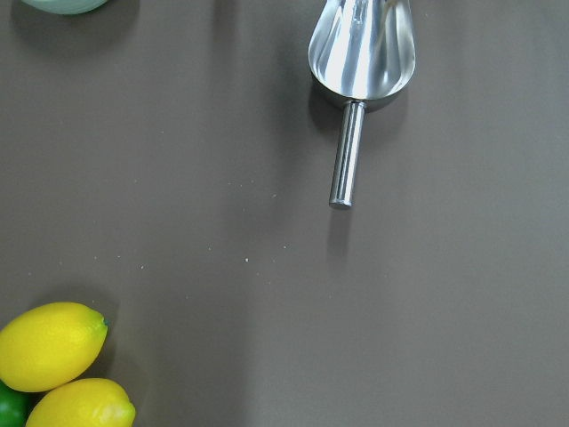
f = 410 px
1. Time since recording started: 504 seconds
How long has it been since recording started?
It has been 504 seconds since recording started.
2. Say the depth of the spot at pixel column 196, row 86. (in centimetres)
40.9 cm.
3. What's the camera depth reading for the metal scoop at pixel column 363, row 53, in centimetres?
39.2 cm.
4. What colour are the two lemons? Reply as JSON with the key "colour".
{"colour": "yellow"}
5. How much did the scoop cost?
The photo doesn't show the scoop's price, so I can't tell.
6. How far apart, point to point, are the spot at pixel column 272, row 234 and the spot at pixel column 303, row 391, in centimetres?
14.3 cm.
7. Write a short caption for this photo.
A shiny utensil and some fruit rest near the edges of a plain, dark surface.
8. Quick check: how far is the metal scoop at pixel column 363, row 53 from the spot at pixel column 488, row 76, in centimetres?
12.7 cm.
